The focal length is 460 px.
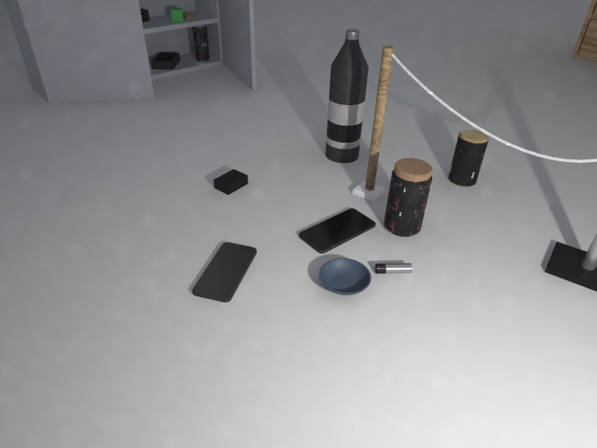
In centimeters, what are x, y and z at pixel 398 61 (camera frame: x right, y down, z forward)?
(18.9, -30.6, 86.4)

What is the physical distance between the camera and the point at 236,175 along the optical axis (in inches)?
41.92

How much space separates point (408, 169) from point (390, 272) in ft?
0.639

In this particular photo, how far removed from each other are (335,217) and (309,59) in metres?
1.129

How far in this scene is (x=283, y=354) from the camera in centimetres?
69.0

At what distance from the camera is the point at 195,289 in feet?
2.575

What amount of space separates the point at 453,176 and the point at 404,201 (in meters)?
0.280

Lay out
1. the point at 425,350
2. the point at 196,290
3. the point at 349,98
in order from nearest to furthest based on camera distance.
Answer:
the point at 425,350, the point at 196,290, the point at 349,98

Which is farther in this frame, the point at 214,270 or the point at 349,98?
the point at 349,98

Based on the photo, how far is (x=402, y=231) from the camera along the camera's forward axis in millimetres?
915

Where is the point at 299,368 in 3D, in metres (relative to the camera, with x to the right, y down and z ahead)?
(0.002, 0.211, 0.670)

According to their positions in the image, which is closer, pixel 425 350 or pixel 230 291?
pixel 425 350

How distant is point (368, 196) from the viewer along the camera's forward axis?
1030 mm

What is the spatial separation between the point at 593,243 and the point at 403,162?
363 millimetres

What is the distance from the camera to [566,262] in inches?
33.57

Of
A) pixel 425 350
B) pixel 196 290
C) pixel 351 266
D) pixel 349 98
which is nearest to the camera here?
pixel 425 350

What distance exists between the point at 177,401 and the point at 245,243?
0.351m

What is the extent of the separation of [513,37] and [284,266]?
2011 millimetres

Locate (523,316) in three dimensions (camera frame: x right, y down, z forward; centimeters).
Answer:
(37.4, 15.4, 76.1)

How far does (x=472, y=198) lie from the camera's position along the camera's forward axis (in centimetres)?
105.3

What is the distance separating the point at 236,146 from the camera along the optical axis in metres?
1.235

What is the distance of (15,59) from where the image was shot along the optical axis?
179.6 cm
